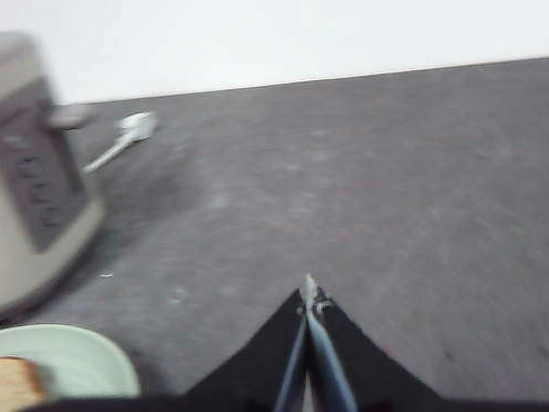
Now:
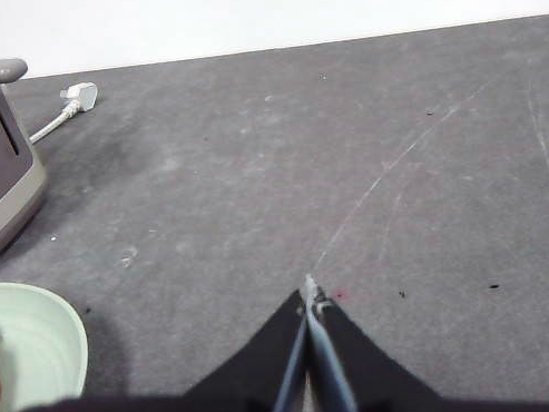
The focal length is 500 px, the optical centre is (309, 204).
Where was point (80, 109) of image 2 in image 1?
[136, 139]
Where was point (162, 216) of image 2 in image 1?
[209, 256]
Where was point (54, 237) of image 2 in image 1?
[107, 274]
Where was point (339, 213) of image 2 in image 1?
[383, 262]
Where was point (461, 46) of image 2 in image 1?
[513, 82]
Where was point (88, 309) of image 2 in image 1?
[138, 352]
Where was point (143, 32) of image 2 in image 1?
[197, 64]
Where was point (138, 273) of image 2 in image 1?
[186, 316]
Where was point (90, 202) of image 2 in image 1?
[143, 237]
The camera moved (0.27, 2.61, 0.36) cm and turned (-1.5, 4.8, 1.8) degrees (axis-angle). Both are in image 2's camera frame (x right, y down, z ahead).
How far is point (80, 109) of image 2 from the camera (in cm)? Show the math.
In image 1: (136, 139)
Lens distortion: small
Corrected for the turn = (136, 139) rotated by (1.5, -4.8, -1.8) degrees = (85, 130)
Parallax in y = 130 − 109 = 21 px
Pixels from centre = 130 − 204 = -74 px
Depth = (focal length × move down − pixels from centre × move ahead) ÷ parallax = (500 × 2.61 − (-74) × 0.36) ÷ 21 = (1305 − (-26.64)) ÷ 21 = 1331.64 ÷ 21 = 63.4 cm
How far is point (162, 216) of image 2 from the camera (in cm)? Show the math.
In image 1: (209, 256)
Lens distortion: small
Corrected for the turn = (209, 256) rotated by (1.5, -4.8, -1.8) degrees = (166, 248)
Parallax in y = 248 − 216 = 32 px
Pixels from centre = 248 − 204 = 44 px
Depth = (focal length × move down − pixels from centre × move ahead) ÷ parallax = (500 × 2.61 − 44 × 0.36) ÷ 32 = (1305 − 15.84) ÷ 32 = 1289.16 ÷ 32 = 40.3 cm
